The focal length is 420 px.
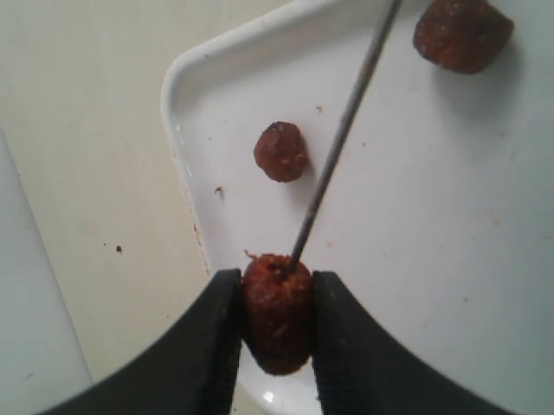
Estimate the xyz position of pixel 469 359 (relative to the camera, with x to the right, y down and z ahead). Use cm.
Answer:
(7.6, 6.7, 16.8)

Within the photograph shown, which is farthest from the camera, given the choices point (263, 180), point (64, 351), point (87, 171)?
point (64, 351)

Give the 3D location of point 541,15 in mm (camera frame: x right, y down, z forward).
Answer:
(79, -52, 128)

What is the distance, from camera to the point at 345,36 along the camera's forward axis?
164 millimetres

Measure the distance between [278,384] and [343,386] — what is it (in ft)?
0.555

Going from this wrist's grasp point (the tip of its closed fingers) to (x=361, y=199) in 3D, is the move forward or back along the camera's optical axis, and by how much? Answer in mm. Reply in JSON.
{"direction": "forward", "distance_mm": 58}

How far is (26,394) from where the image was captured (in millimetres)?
342

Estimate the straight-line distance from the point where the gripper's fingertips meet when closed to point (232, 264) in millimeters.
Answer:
117

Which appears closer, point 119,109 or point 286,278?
point 286,278

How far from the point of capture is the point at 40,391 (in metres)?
0.351

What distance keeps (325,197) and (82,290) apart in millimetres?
253

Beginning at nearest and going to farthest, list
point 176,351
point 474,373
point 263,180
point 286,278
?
point 176,351
point 286,278
point 474,373
point 263,180

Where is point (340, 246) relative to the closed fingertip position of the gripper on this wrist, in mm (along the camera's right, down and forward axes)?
(27, -6, 70)

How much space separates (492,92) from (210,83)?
0.125m

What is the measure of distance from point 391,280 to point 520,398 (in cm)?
6.1

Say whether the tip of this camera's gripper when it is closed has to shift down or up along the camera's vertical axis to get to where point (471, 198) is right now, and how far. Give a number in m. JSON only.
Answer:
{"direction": "up", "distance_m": 0.028}

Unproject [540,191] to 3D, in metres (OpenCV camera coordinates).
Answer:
(0.086, 0.001, 0.140)

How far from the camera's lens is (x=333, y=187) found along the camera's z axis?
0.184 metres

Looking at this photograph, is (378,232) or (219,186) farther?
(219,186)

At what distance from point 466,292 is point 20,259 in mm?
345

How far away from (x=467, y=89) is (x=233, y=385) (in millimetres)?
118

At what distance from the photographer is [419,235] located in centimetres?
16.7

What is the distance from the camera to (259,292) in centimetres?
10.8

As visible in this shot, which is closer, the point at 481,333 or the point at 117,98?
the point at 481,333

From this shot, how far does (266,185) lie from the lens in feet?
0.677

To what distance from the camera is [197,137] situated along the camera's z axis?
224mm

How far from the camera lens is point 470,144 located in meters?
0.148
